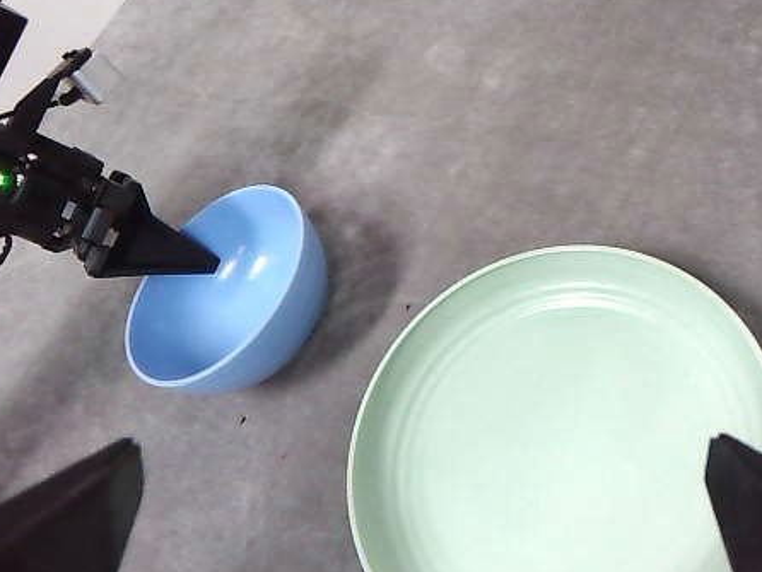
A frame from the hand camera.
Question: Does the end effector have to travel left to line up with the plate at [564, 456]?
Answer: nope

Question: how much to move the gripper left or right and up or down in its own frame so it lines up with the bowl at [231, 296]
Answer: left 12.5 centimeters, down 12.1 centimeters

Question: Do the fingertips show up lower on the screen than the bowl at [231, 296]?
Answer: yep

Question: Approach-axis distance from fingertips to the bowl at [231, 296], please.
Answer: 35.6 centimeters

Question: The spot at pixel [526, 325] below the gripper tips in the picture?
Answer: nope

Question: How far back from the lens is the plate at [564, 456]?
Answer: 35.7 centimeters

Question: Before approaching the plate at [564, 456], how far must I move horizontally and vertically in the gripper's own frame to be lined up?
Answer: right 6.5 centimeters, down 13.5 centimeters

